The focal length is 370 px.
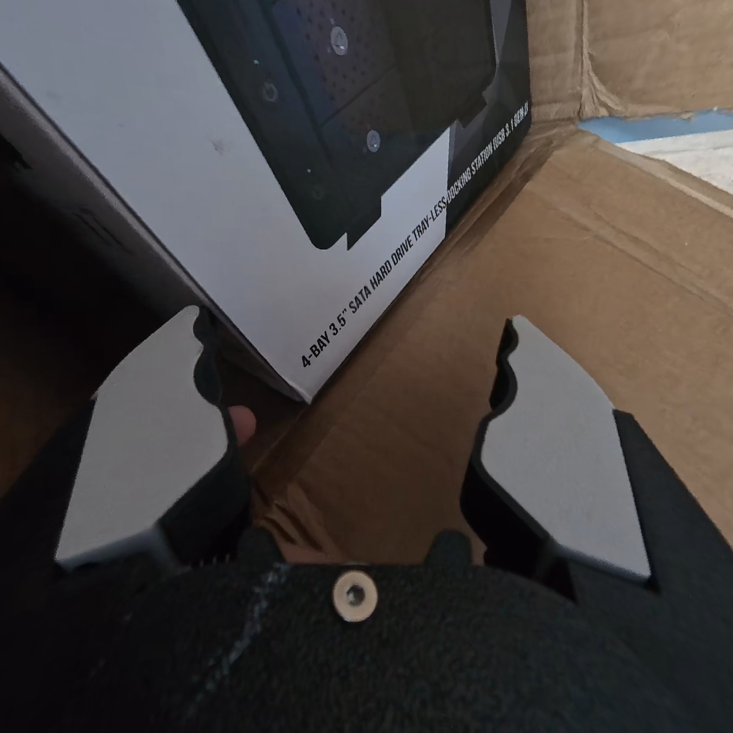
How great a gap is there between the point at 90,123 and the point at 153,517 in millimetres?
90

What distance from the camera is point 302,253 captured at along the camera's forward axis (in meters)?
0.140

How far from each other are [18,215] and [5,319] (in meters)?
0.056

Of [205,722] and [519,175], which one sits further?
[519,175]

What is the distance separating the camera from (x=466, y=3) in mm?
159

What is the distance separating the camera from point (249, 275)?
12.8 cm

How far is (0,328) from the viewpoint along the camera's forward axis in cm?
14.4

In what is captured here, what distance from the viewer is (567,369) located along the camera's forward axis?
98mm

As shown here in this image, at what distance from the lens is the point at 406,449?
0.135 meters

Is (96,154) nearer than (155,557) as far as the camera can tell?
No

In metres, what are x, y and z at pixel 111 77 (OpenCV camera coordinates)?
(-0.061, -0.069, 0.082)

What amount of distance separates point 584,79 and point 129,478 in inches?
11.03

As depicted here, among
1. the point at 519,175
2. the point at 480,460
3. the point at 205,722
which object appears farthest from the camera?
the point at 519,175

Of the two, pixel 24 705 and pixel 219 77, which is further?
pixel 219 77

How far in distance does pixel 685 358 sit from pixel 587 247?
0.198 ft

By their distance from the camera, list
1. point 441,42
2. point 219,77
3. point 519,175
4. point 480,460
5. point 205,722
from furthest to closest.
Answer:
point 519,175 > point 441,42 > point 219,77 > point 480,460 > point 205,722

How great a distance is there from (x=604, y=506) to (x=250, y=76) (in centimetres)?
14.0

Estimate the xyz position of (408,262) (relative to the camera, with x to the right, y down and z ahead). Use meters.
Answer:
(0.021, -0.054, 0.187)

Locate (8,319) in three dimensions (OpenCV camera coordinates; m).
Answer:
(-0.151, -0.021, 0.153)

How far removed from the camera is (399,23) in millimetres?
138

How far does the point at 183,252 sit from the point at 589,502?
0.118 meters

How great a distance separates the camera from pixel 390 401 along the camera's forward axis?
0.484 feet

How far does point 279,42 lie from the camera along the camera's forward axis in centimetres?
10.9
